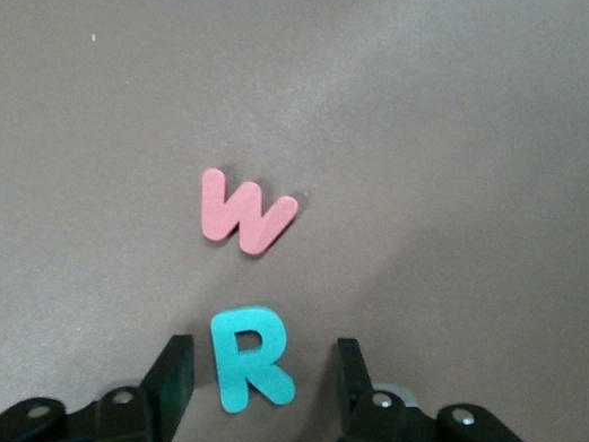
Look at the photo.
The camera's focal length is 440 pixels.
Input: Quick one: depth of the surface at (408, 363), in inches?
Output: About 6.4 in from the camera.
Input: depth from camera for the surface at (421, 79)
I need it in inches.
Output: 6.6 in.
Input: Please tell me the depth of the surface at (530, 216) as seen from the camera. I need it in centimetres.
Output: I'd estimate 16.6 cm.
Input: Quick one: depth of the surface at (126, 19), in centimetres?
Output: Close to 16.3 cm.
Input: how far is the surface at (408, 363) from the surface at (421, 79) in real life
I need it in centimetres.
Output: 10.7 cm or so.
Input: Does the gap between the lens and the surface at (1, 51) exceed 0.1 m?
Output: yes
